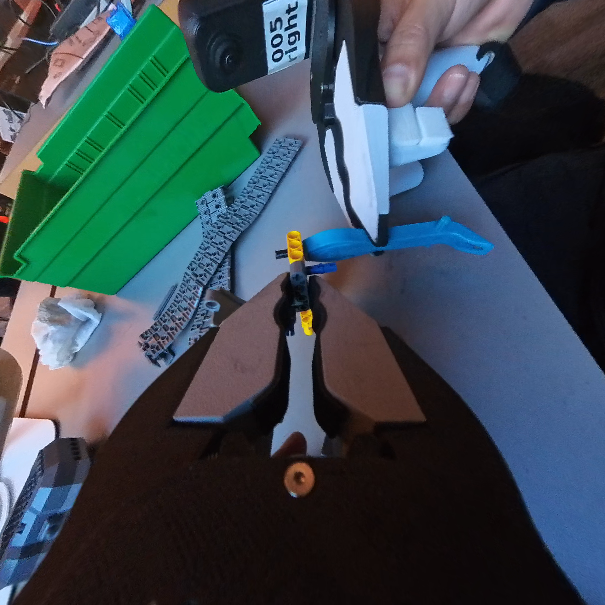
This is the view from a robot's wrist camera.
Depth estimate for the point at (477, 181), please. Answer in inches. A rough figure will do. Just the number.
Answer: 10
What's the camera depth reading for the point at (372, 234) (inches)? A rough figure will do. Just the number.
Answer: 5
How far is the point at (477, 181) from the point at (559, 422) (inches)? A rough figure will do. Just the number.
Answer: 10
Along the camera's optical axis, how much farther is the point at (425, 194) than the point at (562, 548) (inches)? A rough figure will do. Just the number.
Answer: 3
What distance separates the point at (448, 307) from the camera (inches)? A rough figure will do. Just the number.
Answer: 6
